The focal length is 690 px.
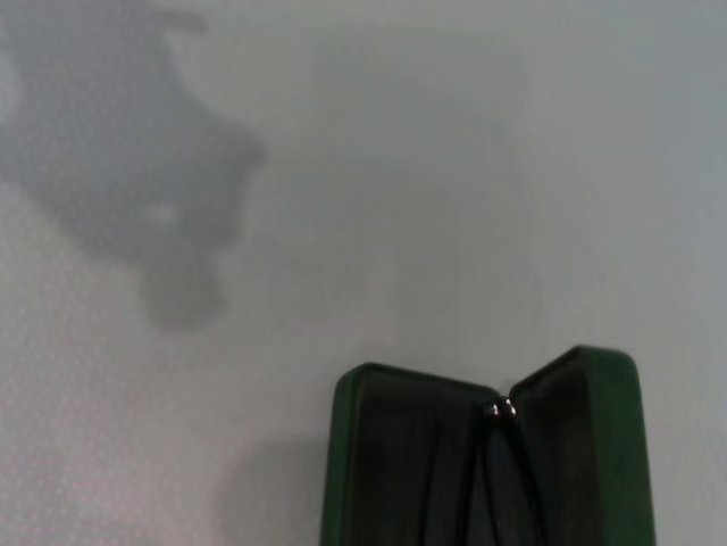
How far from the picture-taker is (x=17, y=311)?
0.193m

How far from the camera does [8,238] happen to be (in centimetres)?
19.7

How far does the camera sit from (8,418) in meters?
0.182

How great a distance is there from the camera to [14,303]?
19.3 centimetres

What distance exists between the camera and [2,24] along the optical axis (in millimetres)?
220

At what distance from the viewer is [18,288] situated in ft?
0.640
